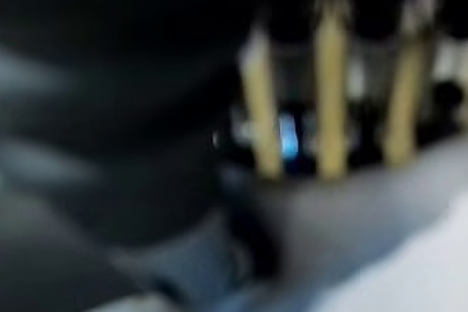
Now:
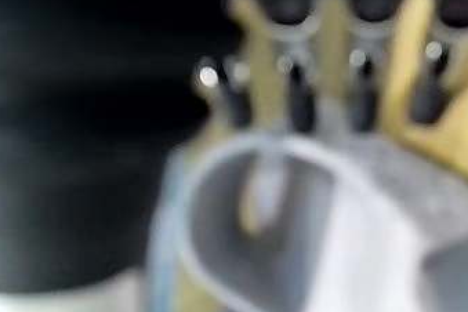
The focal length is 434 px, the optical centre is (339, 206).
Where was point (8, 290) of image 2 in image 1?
moved
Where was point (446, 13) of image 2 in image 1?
on the gripper
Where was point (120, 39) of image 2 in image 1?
on the gripper
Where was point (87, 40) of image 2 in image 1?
on the gripper
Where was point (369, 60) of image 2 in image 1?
moved
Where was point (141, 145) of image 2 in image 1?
on the gripper
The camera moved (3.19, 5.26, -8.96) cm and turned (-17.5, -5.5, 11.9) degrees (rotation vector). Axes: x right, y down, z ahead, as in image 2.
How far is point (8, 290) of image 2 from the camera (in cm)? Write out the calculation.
In image 1: it moved, so can't triangulate
Estimated depth ≈ 8.0 cm
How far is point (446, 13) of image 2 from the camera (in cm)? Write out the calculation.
In image 1: it moves with the camera, so can't triangulate
Estimated depth ≈ 9.1 cm
